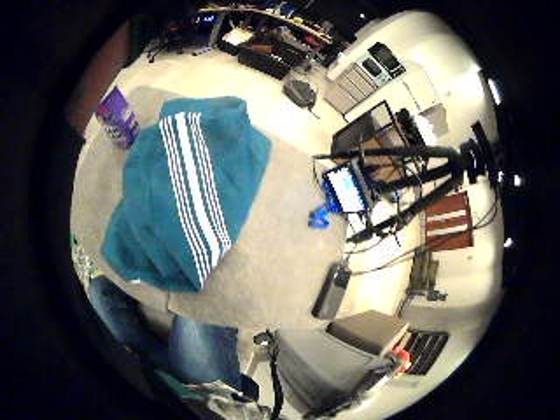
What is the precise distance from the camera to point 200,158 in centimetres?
17.4

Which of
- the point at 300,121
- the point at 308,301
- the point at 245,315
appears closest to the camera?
the point at 245,315

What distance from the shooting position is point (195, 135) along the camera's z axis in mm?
156

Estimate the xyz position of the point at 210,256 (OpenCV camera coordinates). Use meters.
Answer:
(-0.105, 0.077, 0.165)

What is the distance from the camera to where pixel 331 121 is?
4.684 ft

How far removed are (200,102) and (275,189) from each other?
280 mm

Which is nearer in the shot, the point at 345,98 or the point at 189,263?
the point at 189,263

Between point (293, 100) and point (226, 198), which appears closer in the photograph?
point (226, 198)

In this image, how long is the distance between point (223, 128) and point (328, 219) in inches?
12.15

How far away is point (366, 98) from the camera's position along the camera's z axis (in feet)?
4.090

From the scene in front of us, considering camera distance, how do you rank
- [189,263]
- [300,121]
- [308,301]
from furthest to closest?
[300,121], [308,301], [189,263]

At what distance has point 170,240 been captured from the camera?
0.136 m

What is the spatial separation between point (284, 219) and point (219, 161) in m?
0.171

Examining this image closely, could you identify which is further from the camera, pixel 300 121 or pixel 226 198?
pixel 300 121

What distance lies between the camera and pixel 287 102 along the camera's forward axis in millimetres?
1159

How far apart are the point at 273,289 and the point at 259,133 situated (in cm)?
33.5

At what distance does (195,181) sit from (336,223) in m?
0.347

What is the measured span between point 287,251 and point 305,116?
4.608 ft

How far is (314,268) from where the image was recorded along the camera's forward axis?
29.2 cm

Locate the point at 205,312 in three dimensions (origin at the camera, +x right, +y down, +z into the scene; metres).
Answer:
(-0.141, 0.198, 0.167)

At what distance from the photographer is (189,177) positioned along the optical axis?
172mm

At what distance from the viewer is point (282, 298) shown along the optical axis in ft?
0.792

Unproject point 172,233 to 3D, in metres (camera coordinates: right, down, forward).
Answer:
(-0.154, 0.043, 0.144)
